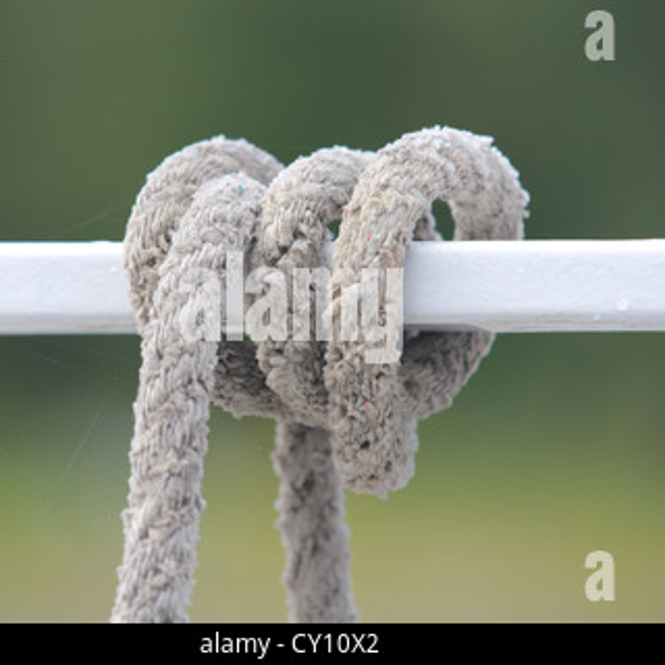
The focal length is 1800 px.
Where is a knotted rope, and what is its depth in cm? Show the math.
Pixel: (291, 364)
Opposite edges: (167, 618), (408, 136)
Size in pixels = √((408 − 167)² + (618 − 136)²) = 539 px
Real size ≈ 9.8 cm
Depth = focal length × real size ÷ size in pixels = 1800 × 9.8 ÷ 539 = 32.7 cm
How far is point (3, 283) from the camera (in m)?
0.328
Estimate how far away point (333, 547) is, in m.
0.385
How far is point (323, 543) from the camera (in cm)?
38.5
